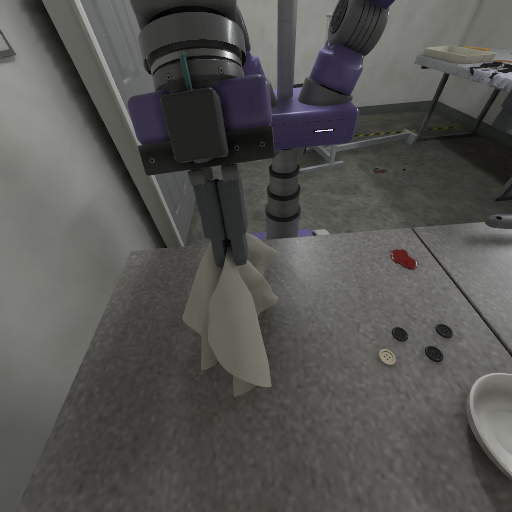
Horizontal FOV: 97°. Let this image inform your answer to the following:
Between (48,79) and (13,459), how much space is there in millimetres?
1235

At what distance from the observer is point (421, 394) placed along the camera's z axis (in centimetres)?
27.8

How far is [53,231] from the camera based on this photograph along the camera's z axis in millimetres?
802

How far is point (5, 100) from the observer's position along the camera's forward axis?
2.221 feet

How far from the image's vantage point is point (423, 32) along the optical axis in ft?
9.137

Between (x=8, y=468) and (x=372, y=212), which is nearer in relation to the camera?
(x=8, y=468)

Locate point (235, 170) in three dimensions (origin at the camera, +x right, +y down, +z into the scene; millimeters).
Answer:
(-15, -64, 169)

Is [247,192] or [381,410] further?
[247,192]

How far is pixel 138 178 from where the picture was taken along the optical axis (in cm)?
124.0

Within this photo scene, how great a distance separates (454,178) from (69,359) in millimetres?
3082

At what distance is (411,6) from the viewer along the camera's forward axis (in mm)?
2617

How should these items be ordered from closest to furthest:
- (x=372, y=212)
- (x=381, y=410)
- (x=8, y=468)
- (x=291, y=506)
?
(x=291, y=506), (x=381, y=410), (x=8, y=468), (x=372, y=212)

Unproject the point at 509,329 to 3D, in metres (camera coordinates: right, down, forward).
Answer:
(0.364, 0.106, 0.324)

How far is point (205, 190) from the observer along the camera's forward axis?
176 mm

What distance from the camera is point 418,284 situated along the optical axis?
383 mm

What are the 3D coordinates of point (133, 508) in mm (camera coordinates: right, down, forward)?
(-124, 257, 229)

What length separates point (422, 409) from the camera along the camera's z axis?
268 millimetres

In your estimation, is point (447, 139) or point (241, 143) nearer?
point (241, 143)

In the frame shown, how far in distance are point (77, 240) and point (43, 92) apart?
1.753 ft

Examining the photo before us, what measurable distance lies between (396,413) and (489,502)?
0.092 meters

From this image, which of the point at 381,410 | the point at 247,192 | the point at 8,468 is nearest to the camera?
the point at 381,410

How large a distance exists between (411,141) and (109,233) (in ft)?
10.529

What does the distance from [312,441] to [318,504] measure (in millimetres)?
48
